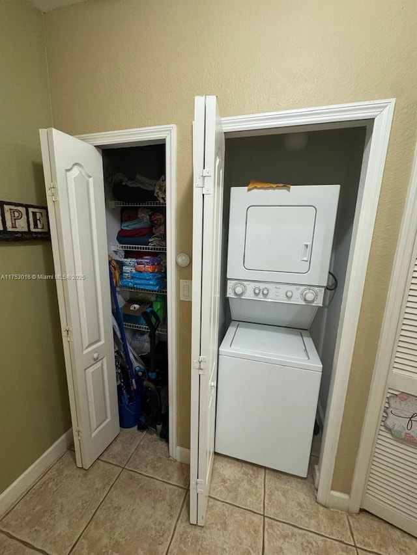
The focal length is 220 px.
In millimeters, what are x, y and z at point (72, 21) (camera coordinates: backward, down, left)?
(-1202, -1375, 727)

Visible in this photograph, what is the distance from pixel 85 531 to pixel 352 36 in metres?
2.62

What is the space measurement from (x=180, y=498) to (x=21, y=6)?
2820mm

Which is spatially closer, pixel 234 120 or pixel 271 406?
pixel 234 120

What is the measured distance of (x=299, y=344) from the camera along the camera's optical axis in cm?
147

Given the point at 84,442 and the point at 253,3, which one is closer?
the point at 253,3

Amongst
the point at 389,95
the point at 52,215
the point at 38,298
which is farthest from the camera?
the point at 38,298

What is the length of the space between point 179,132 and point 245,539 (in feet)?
7.00

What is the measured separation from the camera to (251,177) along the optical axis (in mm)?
1856

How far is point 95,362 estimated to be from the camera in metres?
1.46

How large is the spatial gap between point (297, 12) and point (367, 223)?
947 mm

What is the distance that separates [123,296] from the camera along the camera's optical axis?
80.3 inches

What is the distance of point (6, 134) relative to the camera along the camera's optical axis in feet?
3.74

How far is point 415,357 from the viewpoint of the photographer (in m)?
1.05

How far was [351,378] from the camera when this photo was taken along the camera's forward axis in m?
1.18

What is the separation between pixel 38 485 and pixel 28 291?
1.20 metres

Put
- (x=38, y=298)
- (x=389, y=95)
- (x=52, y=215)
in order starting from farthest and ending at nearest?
(x=38, y=298), (x=52, y=215), (x=389, y=95)

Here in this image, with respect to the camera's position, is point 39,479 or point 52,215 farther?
point 39,479

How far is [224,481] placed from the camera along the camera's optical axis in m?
1.43

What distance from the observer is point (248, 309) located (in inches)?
64.7

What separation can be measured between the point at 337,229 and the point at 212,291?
54.2 inches

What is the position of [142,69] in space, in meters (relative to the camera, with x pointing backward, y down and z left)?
(-1.16, -1.08, 0.34)

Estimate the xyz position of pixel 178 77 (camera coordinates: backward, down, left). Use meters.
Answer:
(-1.12, -1.00, 0.15)
